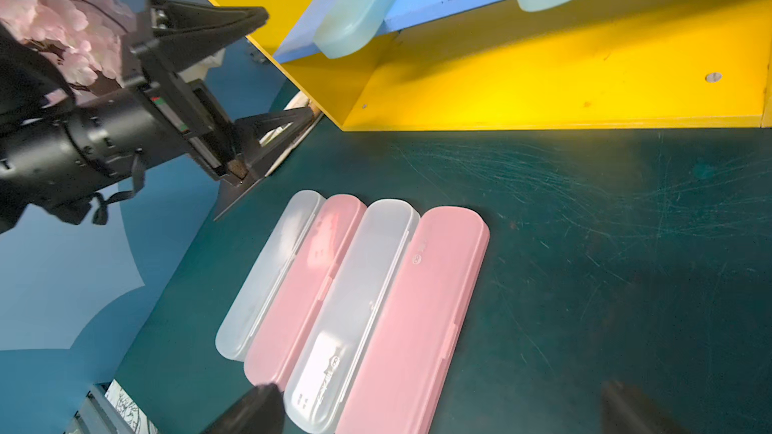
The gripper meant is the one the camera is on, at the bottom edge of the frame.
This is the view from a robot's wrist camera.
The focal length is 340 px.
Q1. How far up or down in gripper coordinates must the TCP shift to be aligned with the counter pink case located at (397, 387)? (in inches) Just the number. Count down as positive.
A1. 5.8

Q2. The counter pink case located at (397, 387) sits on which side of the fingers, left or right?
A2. left

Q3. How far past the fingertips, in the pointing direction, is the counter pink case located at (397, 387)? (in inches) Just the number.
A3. 4.7

